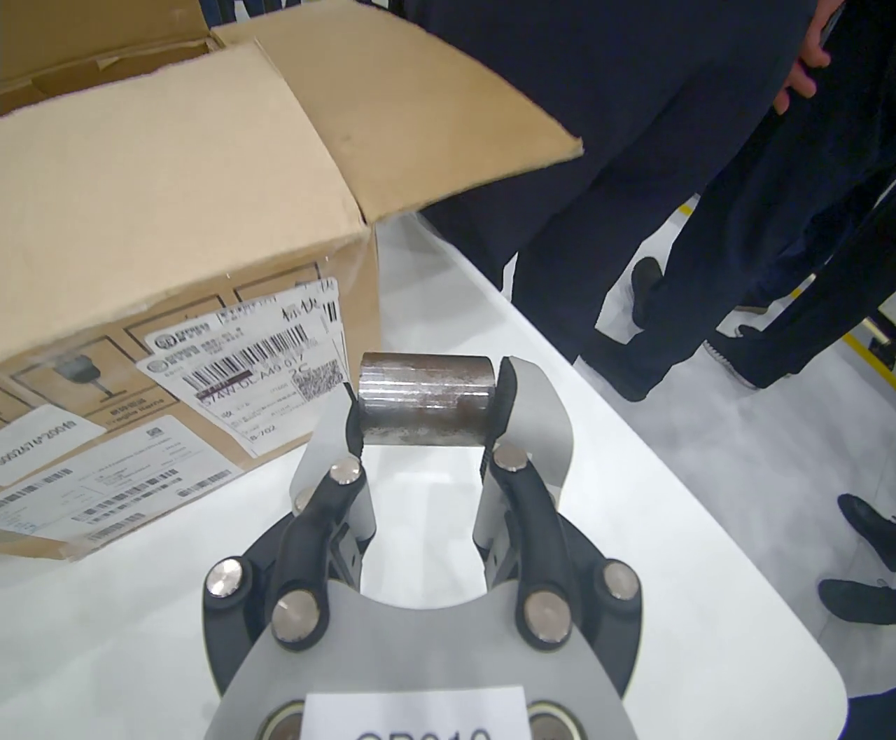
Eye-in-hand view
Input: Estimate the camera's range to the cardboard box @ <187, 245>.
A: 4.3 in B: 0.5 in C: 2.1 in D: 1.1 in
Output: A: 4.3 in
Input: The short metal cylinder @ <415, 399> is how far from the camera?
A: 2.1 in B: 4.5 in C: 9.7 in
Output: B: 4.5 in
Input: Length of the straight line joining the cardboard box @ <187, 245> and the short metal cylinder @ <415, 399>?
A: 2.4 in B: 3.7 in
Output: B: 3.7 in
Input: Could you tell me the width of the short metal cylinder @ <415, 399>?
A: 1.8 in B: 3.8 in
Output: A: 1.8 in
